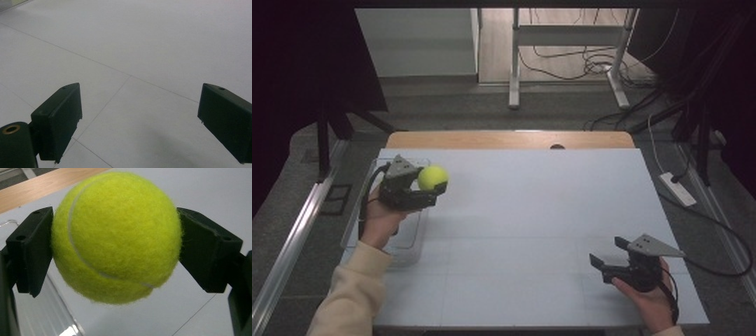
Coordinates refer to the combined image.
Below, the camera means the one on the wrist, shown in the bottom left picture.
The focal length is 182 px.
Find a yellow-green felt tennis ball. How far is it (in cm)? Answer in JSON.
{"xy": [116, 236], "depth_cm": 8.2}
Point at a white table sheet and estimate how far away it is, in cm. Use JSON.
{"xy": [229, 173], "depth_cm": 39.0}
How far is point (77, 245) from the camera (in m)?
0.087
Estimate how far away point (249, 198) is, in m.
0.340
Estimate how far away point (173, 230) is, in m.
0.090
